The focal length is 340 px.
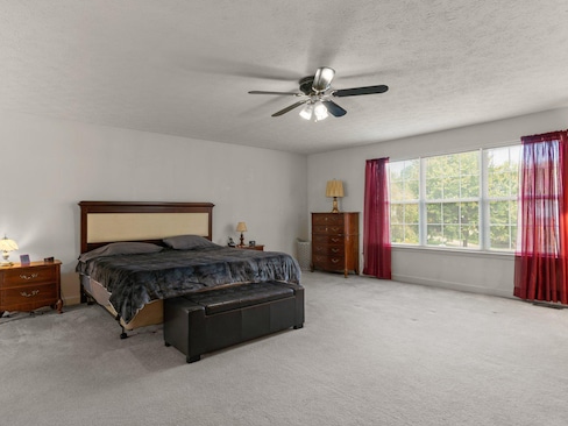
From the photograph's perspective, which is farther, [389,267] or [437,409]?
[389,267]

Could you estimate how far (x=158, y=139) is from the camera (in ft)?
18.1

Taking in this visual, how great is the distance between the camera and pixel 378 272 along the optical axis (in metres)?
6.37

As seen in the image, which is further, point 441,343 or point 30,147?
point 30,147

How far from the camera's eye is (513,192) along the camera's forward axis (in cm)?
502

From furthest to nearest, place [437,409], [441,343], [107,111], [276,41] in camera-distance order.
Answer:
1. [107,111]
2. [441,343]
3. [276,41]
4. [437,409]

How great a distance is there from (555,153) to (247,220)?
16.0 feet

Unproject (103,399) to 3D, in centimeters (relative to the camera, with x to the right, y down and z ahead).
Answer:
(-121, 125, 222)

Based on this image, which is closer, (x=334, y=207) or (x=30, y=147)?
(x=30, y=147)

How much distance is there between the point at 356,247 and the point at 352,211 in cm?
74

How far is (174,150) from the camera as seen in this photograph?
568 cm

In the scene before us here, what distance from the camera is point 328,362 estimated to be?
9.26 ft

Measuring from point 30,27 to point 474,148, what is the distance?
18.3 ft

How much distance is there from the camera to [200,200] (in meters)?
6.05

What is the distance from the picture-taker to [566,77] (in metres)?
3.49

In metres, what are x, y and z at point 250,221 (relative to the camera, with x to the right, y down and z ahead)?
(-0.68, 0.17, 6.77)

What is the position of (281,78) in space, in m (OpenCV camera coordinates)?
(-0.03, -1.32, 3.32)

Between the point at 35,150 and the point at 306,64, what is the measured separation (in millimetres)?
3796

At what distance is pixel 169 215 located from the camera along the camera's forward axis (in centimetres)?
552

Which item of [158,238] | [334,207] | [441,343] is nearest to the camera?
[441,343]

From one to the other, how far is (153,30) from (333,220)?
4.97m

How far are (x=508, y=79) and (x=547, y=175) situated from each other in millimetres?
1826

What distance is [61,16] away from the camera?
2.21m
